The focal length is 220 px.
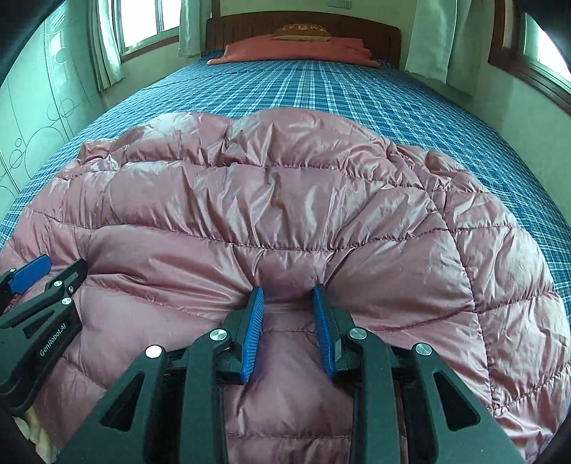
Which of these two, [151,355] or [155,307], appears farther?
[155,307]

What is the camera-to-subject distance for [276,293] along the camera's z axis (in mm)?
124

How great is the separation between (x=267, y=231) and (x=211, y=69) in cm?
112.2

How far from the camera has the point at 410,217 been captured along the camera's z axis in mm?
135

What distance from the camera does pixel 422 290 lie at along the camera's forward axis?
111 mm

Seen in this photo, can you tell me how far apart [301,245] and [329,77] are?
0.667 meters

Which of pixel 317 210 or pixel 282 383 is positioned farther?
pixel 317 210

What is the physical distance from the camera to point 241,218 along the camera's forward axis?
0.416ft

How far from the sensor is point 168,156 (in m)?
0.153

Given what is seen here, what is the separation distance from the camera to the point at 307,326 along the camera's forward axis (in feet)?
0.374

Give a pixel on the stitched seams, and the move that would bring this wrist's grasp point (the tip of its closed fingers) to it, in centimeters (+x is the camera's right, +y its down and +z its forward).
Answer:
(271, 246), offset (-1.1, -3.3, -0.3)

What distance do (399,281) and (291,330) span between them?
0.222ft

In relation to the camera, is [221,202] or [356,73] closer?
[221,202]

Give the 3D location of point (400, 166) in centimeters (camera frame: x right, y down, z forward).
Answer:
(9.4, -6.2, 16.1)

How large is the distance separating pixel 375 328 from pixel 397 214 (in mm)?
75

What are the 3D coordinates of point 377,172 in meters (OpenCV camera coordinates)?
(0.066, -0.051, 0.149)

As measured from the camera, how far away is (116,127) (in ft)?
1.211

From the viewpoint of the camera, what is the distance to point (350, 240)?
0.424 feet
